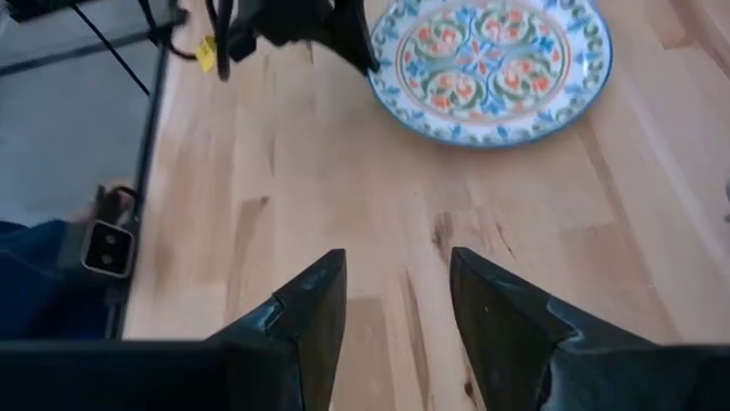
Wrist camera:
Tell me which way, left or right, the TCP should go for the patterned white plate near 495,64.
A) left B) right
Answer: B
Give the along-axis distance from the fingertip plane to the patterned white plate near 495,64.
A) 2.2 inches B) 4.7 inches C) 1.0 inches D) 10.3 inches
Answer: D
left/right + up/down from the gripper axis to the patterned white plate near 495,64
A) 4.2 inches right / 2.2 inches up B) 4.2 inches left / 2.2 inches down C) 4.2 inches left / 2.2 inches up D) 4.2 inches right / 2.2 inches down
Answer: A
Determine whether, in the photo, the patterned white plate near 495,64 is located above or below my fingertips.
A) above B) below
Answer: A
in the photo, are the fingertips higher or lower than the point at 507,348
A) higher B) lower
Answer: A
